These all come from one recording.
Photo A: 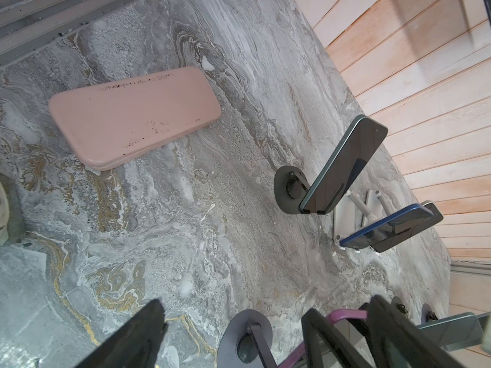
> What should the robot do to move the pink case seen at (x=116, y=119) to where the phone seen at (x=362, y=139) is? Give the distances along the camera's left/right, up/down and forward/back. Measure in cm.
right by 27.6cm, down by 0.5cm and forward by 5.8cm
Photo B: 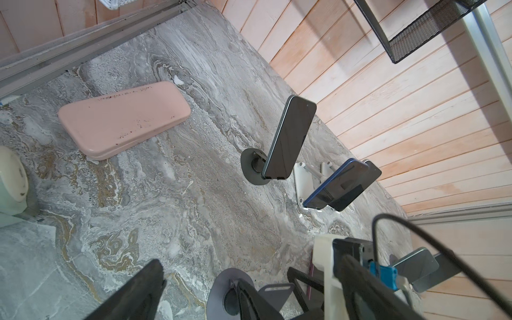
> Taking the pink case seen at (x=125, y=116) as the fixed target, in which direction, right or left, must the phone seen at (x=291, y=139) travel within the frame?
left
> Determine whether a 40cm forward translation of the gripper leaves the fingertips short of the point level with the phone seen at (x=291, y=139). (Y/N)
N
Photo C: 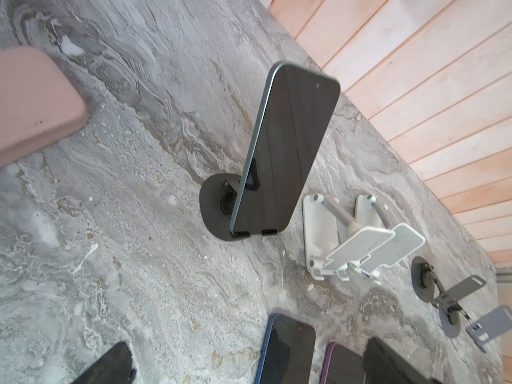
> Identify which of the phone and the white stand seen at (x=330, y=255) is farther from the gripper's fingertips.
the white stand
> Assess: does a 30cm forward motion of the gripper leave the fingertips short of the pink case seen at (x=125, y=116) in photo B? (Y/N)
N
